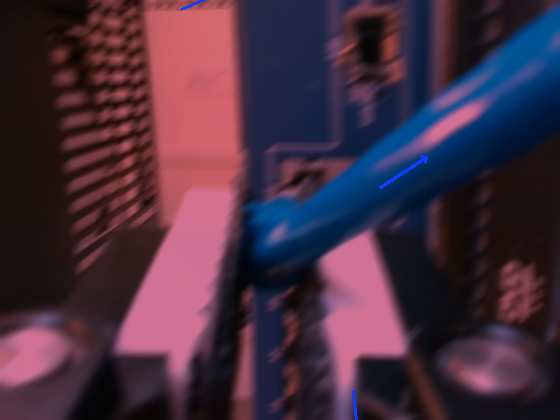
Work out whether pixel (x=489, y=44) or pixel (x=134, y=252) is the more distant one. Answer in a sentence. It's pixel (x=489, y=44).
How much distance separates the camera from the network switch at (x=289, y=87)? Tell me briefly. Depth: 126mm.
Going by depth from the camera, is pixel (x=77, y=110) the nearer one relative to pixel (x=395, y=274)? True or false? False.
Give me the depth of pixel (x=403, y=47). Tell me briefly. Maybe 122mm.
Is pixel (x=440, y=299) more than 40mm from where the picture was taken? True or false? True.
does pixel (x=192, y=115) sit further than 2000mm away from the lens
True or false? True.
